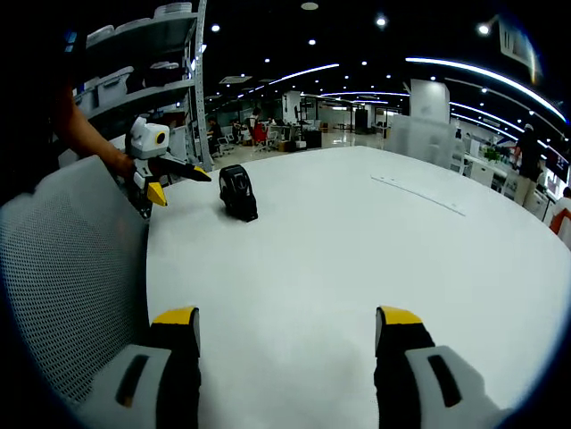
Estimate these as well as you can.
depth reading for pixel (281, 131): 189.0 inches
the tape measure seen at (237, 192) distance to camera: 12.4 inches
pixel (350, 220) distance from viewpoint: 12.3 inches
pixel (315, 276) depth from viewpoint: 8.2 inches
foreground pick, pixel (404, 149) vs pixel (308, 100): Pixel (404, 149)
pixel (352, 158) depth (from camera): 29.1 inches
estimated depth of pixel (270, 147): 192.7 inches
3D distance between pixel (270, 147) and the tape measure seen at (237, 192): 196.7 inches
